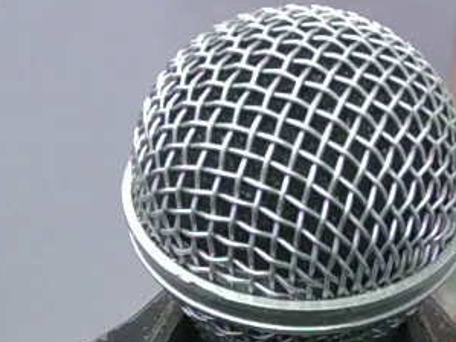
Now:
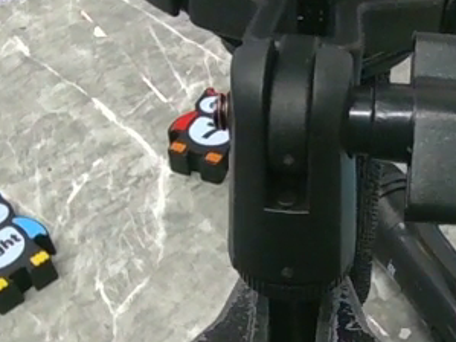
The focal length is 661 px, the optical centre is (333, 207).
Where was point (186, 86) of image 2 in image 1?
out of view
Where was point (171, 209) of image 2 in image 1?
out of view
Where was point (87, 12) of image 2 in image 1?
hidden
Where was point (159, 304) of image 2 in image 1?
out of view
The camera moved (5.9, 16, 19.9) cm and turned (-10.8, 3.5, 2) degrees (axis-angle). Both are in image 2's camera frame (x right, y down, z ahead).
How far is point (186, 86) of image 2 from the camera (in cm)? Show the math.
Match in image 1: out of view, so can't triangulate
Depth ≈ 49.2 cm
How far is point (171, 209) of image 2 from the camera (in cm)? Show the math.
Match in image 1: out of view, so can't triangulate
Depth ≈ 40.8 cm
